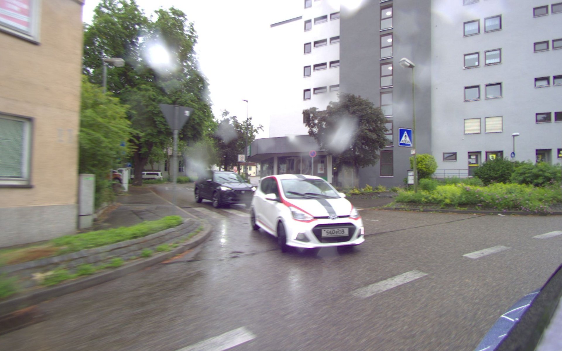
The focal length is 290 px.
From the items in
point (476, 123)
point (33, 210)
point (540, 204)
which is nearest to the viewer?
point (33, 210)

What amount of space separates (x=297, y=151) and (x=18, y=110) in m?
20.9

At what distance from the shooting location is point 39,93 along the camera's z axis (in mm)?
6679

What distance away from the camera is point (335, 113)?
1898cm

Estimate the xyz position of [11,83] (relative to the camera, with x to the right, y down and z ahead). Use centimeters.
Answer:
(-571, -183, 625)

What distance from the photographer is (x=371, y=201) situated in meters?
15.1

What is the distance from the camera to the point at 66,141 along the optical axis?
7144mm

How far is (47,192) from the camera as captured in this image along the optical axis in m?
6.79

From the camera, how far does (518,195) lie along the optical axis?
10.9m

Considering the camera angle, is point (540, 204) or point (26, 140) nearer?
point (26, 140)

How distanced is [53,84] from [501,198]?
14.5 metres

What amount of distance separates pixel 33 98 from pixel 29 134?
780mm

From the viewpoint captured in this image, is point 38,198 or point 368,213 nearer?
point 38,198

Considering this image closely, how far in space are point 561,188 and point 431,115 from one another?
52.6ft

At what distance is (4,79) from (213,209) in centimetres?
752

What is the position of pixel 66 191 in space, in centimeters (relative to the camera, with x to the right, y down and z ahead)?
(-518, 46, 713)

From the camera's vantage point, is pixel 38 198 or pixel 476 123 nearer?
pixel 38 198

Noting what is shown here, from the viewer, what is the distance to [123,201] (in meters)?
14.4

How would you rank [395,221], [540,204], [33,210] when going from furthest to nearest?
[540,204], [395,221], [33,210]

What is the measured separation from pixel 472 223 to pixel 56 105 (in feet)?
37.9

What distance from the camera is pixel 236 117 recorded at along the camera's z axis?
123 ft

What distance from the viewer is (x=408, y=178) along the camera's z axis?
24129 millimetres

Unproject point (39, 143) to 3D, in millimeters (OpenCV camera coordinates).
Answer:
(-5476, -634, 6677)
